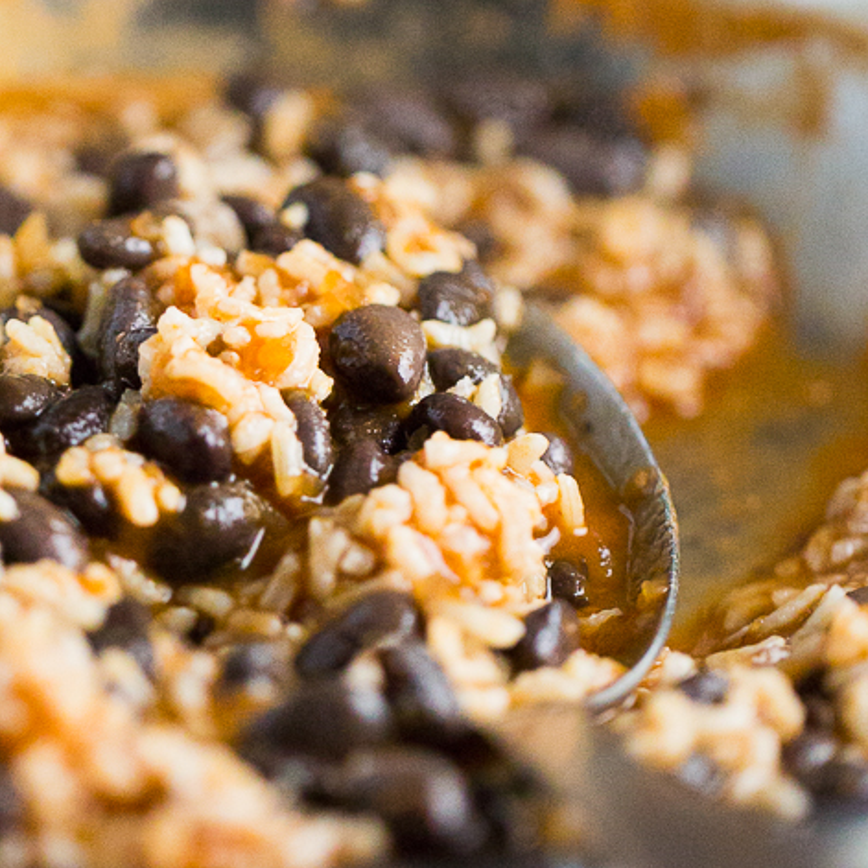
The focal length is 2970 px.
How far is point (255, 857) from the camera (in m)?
0.311
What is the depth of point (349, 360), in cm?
40.6
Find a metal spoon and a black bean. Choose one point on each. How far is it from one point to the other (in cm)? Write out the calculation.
Metal spoon: pixel (649, 802), depth ≈ 32.3 cm
Black bean: pixel (410, 800), depth ≈ 32.5 cm
Offset across the image ≈ 2.6 cm
Depth offset = 32.5 − 32.3 = 0.2 cm
Distance = √(offset across the image² + depth offset²) = √(2.6² + 0.2²) = 2.6 cm
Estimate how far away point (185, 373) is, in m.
0.389
